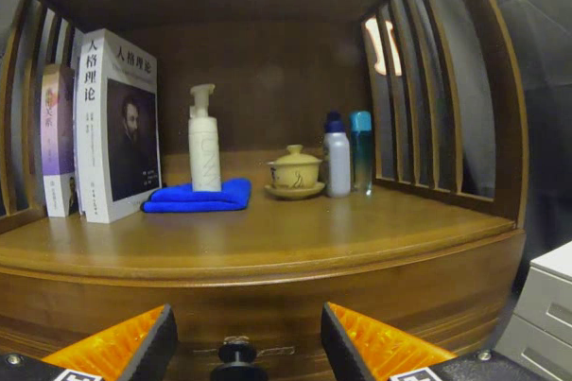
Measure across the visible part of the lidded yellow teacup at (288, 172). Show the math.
Physical size ~ 8.1 cm
Edge pixels: (270, 172), (320, 172)
Size in pixels = 320 - 270 = 50 px
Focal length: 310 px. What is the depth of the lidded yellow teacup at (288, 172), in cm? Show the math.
Depth = focal length * physical size / size in pixels = 310 * 8.1 / 50 = 50.2 cm
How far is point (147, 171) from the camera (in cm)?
51.1
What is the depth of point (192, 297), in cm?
18.8
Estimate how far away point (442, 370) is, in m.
0.07
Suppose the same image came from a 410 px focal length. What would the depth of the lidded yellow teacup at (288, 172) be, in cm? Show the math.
Depth = focal length * physical size / size in pixels = 410 * 8.1 / 50 = 66.4 cm
